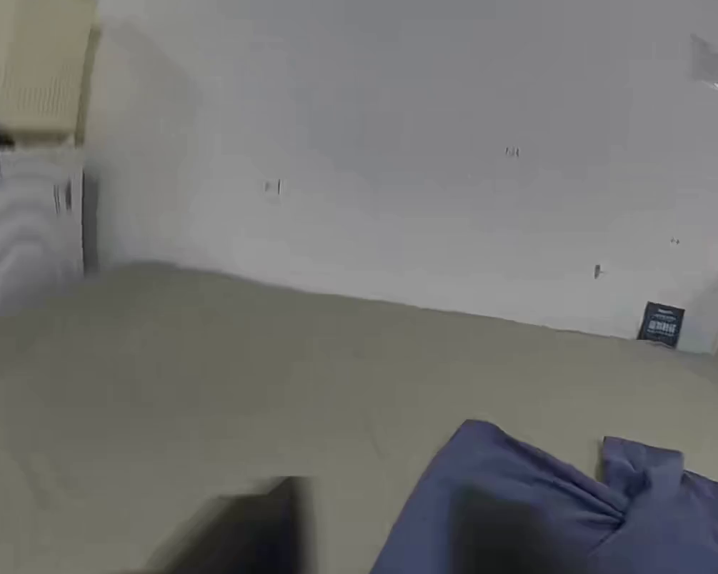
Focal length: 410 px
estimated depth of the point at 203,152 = 110 cm.
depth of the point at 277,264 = 116 cm.
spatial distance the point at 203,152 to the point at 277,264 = 40 cm.
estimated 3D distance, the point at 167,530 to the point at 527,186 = 110 cm.
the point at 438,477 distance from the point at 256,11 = 122 cm.
